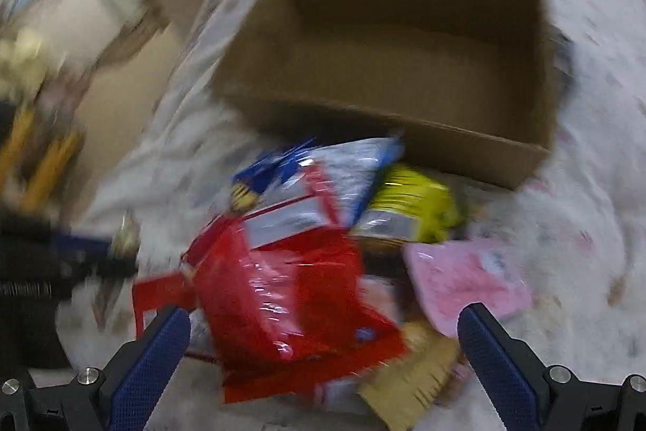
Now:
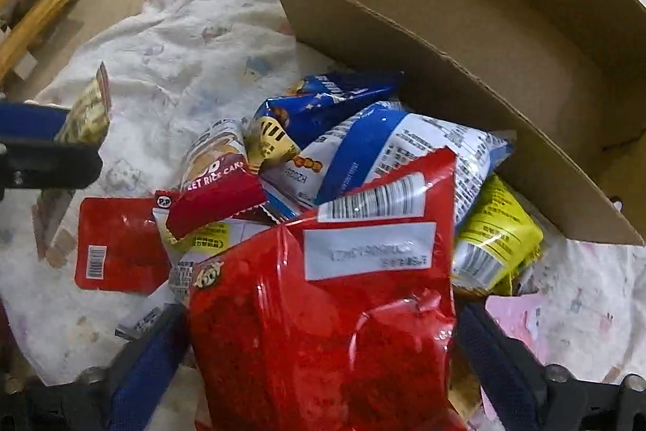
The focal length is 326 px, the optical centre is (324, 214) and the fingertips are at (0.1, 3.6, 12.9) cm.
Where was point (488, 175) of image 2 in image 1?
[382, 165]
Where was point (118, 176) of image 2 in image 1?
[155, 260]
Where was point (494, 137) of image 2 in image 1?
[384, 138]
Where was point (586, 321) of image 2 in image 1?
[562, 249]
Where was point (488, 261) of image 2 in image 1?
[398, 219]
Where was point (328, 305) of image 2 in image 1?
[269, 262]
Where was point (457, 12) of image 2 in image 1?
[364, 63]
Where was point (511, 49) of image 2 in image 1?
[419, 71]
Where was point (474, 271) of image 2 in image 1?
[387, 227]
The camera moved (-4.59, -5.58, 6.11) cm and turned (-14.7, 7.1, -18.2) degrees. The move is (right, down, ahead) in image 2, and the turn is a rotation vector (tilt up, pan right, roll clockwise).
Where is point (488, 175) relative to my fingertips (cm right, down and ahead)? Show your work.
In image 1: (382, 165)
Lens distortion: too large to triangulate
Depth by eye ≈ 14.2 cm
Right of the camera ≈ 7.9 cm
Down from the camera ≈ -1.9 cm
Offset = (right, down, depth) - fingertips = (7.9, -1.9, 14.2) - (0.1, 3.6, 12.9) = (7.8, -5.5, 1.3) cm
Between the fingers? no
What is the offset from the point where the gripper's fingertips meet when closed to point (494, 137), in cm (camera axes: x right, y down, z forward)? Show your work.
In image 1: (384, 138)
Lens distortion: too large to triangulate
Depth by eye ≈ 13.8 cm
Right of the camera ≈ 8.2 cm
Down from the camera ≈ -3.7 cm
Offset = (right, down, depth) - fingertips = (8.2, -3.7, 13.8) - (0.1, 3.6, 12.9) = (8.1, -7.3, 0.9) cm
Between the fingers? no
